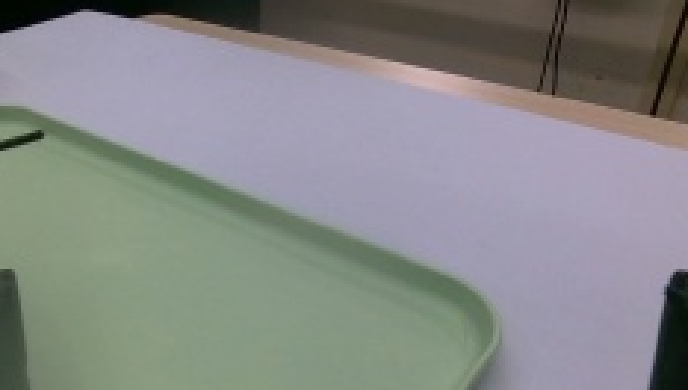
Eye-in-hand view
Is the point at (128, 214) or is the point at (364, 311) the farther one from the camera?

It's the point at (128, 214).

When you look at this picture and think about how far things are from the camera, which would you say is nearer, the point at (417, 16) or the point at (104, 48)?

The point at (104, 48), by the look of it.

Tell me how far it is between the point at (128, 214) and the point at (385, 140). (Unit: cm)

roughly 17.6 cm

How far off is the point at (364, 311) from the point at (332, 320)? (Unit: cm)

Close to 1.5 cm.

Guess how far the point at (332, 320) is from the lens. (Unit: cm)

About 26.2 cm.

